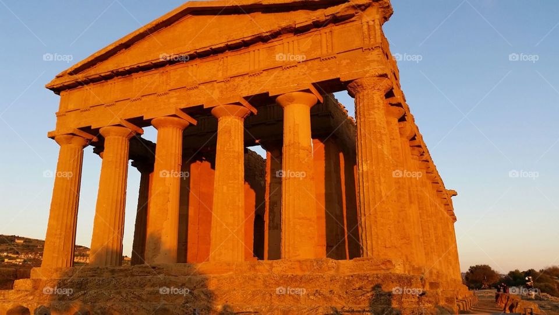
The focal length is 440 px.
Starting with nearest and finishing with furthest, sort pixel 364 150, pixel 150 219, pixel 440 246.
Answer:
pixel 364 150
pixel 150 219
pixel 440 246

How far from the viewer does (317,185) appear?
20734mm

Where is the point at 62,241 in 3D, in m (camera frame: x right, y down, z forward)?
(-9.27, 3.60, 18.92)

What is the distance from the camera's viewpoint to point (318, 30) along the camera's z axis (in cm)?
1630

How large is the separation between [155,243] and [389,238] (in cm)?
873

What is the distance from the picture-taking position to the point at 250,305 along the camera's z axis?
11.6m

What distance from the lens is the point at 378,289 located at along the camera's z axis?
10984mm

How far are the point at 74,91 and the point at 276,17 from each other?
10829 millimetres

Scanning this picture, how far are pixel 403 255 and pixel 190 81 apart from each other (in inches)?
422

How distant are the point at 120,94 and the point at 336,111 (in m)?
10.2

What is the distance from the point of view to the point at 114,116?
64.2 feet

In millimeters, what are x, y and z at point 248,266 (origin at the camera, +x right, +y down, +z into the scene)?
(-996, 3491, 14156)

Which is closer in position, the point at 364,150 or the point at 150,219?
the point at 364,150

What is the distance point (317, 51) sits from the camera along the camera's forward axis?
52.7ft

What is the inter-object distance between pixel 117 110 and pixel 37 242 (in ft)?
143

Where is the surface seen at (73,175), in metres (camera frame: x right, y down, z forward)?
(-9.29, 0.83, 19.92)

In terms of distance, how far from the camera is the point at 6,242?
2024 inches

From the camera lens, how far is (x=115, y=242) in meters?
18.3

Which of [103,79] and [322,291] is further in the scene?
[103,79]

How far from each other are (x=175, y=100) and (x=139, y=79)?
252 cm

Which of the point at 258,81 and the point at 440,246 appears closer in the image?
the point at 258,81

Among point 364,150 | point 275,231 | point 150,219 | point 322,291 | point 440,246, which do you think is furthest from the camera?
point 440,246

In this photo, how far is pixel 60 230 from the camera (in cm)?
1897
